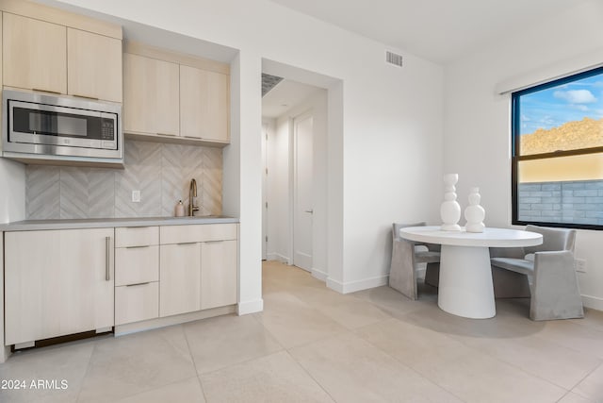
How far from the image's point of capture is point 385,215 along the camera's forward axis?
3748 millimetres

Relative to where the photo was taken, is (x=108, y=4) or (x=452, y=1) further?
(x=452, y=1)

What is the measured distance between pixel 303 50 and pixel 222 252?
2.22 meters

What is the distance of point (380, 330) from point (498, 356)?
81cm

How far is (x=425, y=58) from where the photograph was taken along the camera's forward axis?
407 cm

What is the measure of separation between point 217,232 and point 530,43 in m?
4.00

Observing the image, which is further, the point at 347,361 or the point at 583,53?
the point at 583,53

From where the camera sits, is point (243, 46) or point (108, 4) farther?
point (243, 46)

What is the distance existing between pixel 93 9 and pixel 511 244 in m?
3.64

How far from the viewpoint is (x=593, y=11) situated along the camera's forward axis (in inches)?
113

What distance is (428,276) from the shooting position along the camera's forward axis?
12.4 feet

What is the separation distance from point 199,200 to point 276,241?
93.3 inches

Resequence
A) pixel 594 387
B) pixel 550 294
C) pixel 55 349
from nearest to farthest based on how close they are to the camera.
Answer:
pixel 594 387
pixel 55 349
pixel 550 294

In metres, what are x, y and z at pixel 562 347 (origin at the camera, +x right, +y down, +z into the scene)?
(1.88, 1.05, 2.12)

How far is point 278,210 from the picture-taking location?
17.4 ft

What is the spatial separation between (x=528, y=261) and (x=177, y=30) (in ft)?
12.8

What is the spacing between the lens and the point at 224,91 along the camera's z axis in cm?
298

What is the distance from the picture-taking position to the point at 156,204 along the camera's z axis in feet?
9.74

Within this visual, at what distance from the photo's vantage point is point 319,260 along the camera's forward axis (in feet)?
13.3

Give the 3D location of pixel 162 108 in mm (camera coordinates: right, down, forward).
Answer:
(-1270, -853, 2693)

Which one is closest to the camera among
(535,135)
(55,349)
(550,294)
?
(55,349)

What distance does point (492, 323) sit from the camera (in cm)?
254

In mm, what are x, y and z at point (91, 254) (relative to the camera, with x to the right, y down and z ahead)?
(-1556, 392, 2188)
